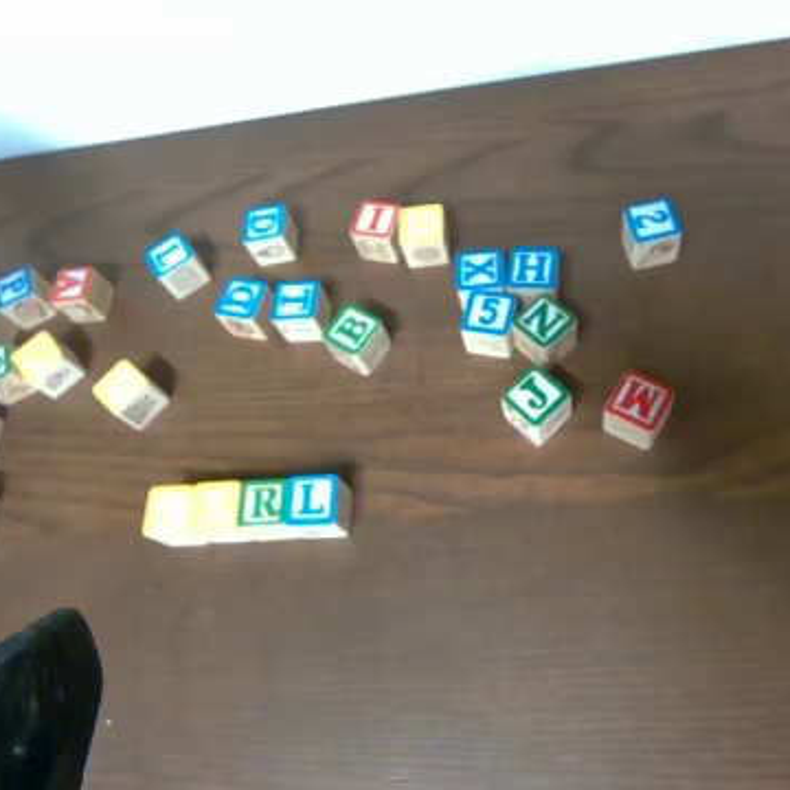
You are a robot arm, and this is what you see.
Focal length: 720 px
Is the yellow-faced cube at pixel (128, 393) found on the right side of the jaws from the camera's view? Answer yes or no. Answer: No.
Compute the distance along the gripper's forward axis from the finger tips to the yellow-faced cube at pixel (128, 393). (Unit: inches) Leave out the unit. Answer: 13.9
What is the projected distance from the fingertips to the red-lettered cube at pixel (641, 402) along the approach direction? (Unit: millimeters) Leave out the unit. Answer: 291
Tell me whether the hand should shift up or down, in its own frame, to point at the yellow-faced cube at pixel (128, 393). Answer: down
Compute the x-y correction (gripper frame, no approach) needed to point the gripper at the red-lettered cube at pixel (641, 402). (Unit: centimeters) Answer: right 11.4, down 10.1
